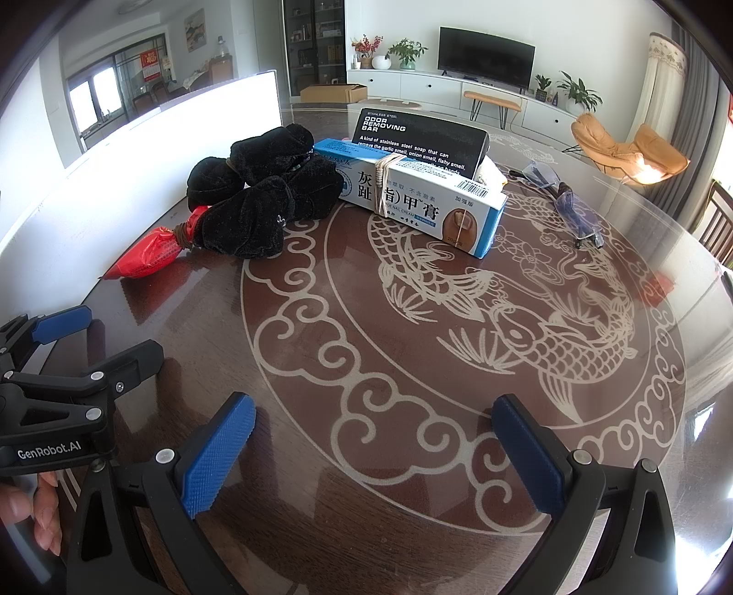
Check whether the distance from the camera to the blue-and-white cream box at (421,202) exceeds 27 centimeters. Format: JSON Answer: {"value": false}
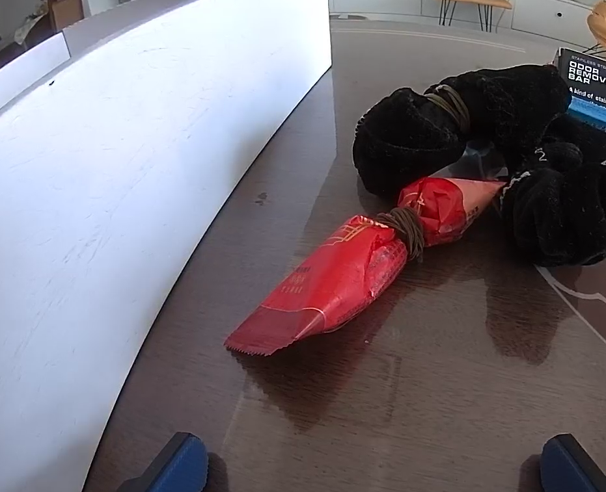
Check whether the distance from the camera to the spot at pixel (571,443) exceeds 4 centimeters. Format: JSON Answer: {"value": true}
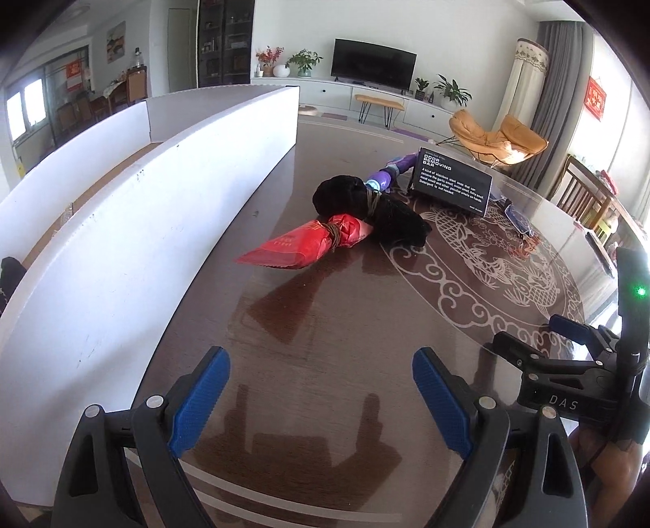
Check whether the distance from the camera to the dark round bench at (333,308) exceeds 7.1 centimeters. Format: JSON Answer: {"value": true}
